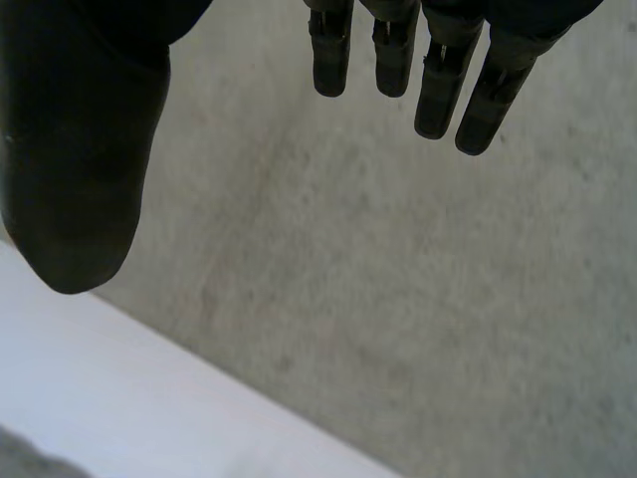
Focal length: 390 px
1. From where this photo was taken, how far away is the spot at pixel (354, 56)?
about 0.700 metres
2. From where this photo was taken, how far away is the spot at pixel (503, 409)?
about 0.653 metres
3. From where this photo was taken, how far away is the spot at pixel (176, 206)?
about 0.752 metres
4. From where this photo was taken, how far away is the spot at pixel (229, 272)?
about 0.733 metres
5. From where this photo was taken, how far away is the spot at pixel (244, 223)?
about 0.730 metres
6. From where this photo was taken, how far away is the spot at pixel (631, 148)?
about 0.628 metres
